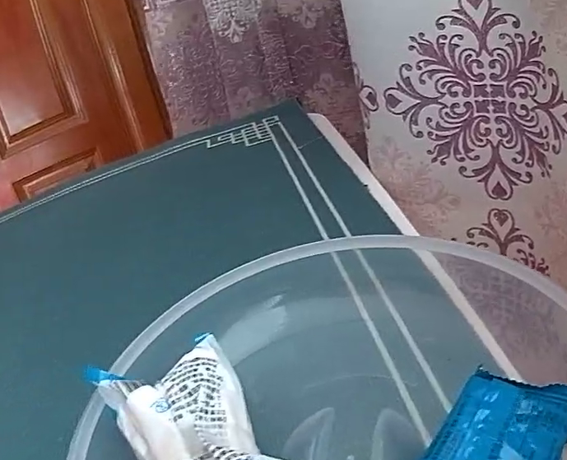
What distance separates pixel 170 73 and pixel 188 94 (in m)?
0.034

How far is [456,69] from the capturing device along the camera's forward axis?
0.308m

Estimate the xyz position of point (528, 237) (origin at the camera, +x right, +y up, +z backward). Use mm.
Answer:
(174, 0, -333)

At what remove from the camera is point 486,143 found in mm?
325

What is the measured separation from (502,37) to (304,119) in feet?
0.961

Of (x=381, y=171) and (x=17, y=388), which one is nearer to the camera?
(x=17, y=388)

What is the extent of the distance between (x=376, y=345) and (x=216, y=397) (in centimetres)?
9.4

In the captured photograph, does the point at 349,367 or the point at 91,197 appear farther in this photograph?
the point at 91,197

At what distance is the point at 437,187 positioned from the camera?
359mm

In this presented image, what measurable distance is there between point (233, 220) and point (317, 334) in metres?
0.158

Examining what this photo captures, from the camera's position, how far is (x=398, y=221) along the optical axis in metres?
0.336

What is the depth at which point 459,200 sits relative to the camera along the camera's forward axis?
0.356 meters

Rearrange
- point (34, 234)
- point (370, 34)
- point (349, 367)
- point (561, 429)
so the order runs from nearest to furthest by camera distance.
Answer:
point (561, 429) < point (349, 367) < point (370, 34) < point (34, 234)

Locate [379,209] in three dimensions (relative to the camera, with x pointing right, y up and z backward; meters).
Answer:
(0.067, 0.015, -0.351)

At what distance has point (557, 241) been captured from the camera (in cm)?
29.7

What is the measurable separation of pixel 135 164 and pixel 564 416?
52.0 cm

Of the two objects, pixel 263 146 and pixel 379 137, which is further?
pixel 263 146

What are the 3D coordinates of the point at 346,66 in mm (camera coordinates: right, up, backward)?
(69, 194, -570)

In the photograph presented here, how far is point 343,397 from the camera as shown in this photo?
0.214 meters

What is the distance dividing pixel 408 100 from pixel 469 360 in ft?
0.632

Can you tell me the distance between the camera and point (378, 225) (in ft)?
1.094

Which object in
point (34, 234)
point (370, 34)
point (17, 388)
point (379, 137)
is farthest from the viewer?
point (34, 234)

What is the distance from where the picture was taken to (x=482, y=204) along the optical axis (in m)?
0.348
